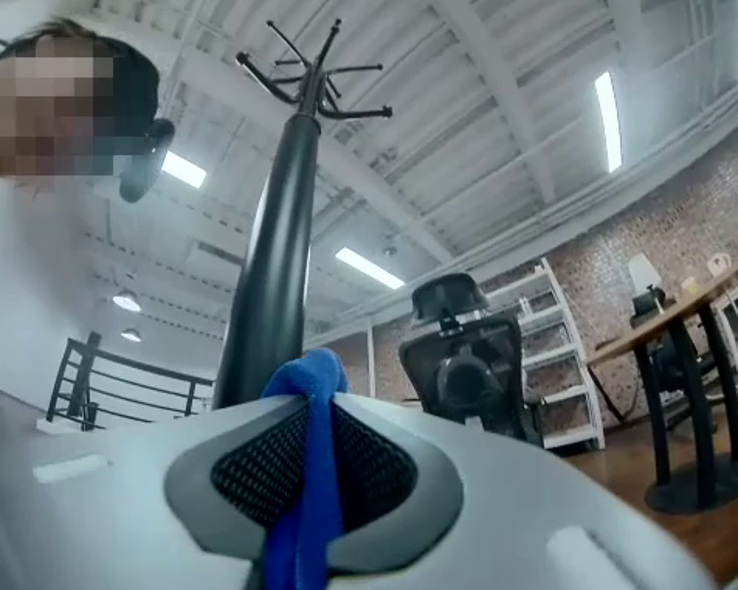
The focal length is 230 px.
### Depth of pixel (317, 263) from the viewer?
~389.2 centimeters

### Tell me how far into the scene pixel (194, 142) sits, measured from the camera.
~171.9 centimeters

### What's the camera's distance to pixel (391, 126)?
~202.0 centimeters

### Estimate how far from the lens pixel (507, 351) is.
~89.6 centimeters

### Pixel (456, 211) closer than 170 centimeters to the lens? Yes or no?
no

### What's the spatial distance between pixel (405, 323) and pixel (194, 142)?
~419.7 centimeters

